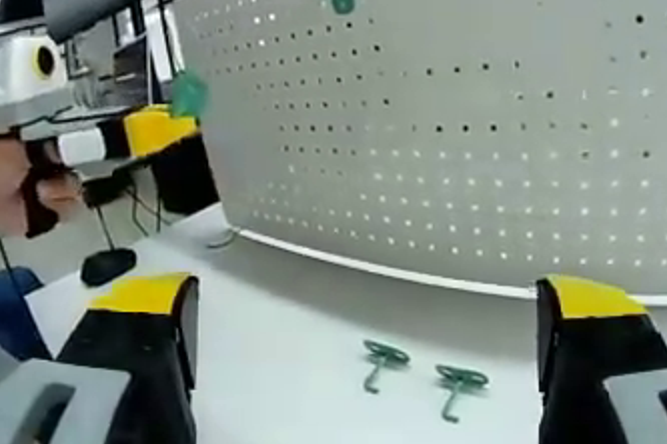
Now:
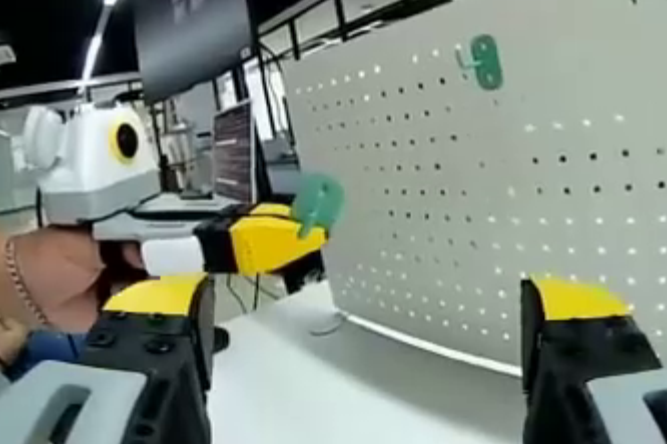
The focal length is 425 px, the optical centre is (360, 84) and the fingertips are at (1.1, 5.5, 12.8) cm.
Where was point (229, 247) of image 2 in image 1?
[123, 132]
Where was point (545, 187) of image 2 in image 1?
[417, 105]
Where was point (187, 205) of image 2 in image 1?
[93, 111]
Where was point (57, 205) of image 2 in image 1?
out of view
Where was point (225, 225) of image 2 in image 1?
[120, 117]
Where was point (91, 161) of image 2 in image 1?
[18, 76]
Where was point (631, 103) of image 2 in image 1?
[498, 28]
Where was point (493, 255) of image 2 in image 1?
[367, 163]
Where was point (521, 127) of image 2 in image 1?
[394, 52]
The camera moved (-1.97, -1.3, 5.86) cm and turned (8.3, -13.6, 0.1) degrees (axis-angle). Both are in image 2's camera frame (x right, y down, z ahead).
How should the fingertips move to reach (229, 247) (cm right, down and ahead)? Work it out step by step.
Match in image 1: (123, 132)
Lens distortion: too large to triangulate
Depth ≈ 19.6 cm
Right of the camera ≈ -6.6 cm
Down from the camera ≈ 8.2 cm
From the fingertips = (right, down, depth) - fingertips = (-6.6, 8.2, 19.6) - (1.1, 5.5, 12.8) = (-7.7, 2.7, 6.8) cm
Between the fingers? no
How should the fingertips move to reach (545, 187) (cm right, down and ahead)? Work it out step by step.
Match in image 1: (417, 105)
Lens distortion: too large to triangulate
Depth ≈ 30.7 cm
Right of the camera ≈ 14.7 cm
Down from the camera ≈ 8.2 cm
From the fingertips = (right, down, depth) - fingertips = (14.7, 8.2, 30.7) - (1.1, 5.5, 12.8) = (13.6, 2.7, 17.9) cm
Between the fingers? no
